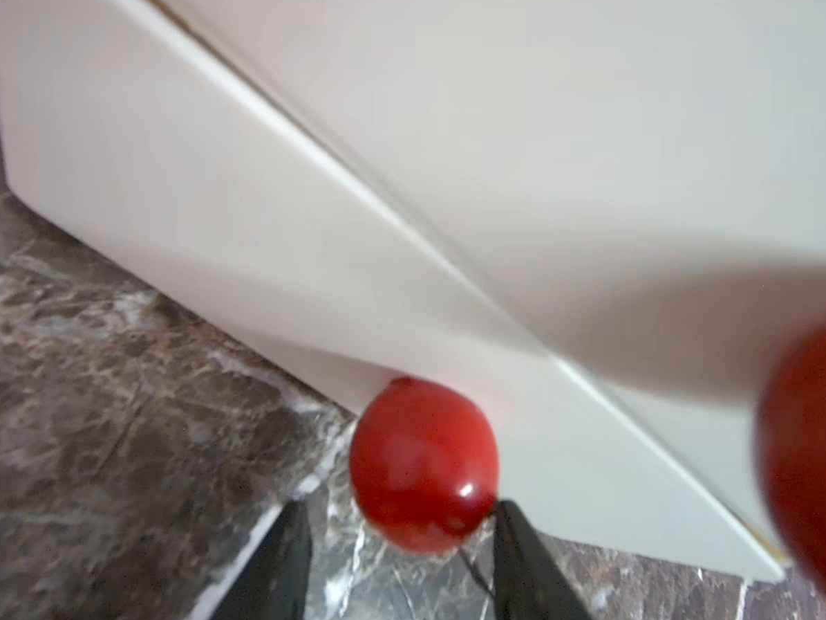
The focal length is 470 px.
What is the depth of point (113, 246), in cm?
9.9
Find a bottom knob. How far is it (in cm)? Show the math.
Pixel: (424, 466)
Opposite edges: (363, 414), (485, 518)
Span in the image = √((485 − 363)² + (518 − 414)²) = 160 px
Real span ≈ 3.0 cm
Distance = focal length × real span / span in the image = 470 × 3.0 / 160 = 8.8 cm
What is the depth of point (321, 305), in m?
0.093
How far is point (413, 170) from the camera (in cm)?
5.6
